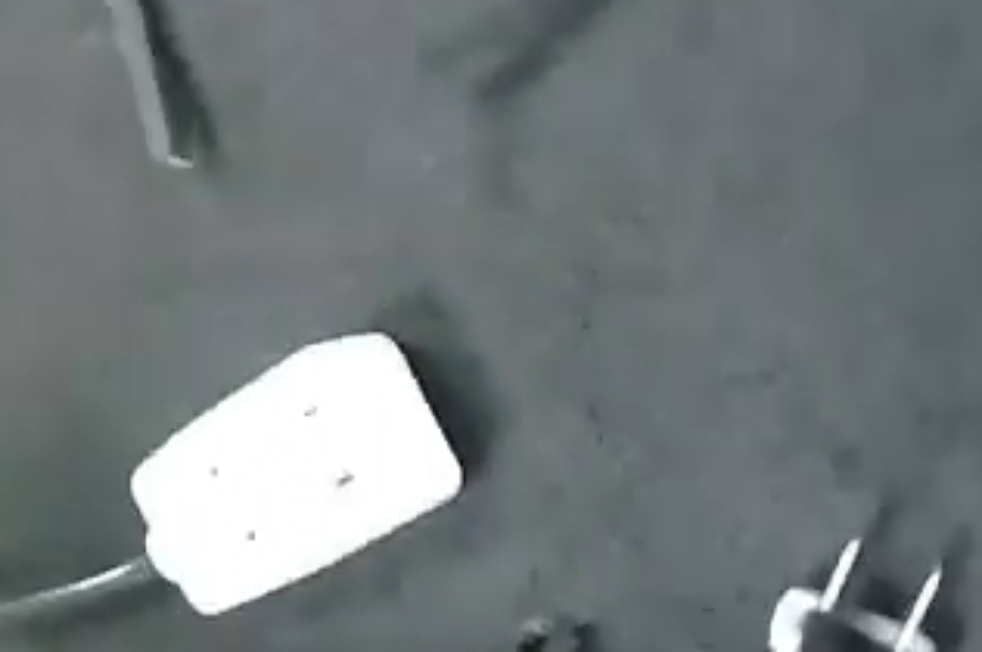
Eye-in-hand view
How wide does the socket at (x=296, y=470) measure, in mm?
34mm
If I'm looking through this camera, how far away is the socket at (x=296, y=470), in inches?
9.2in
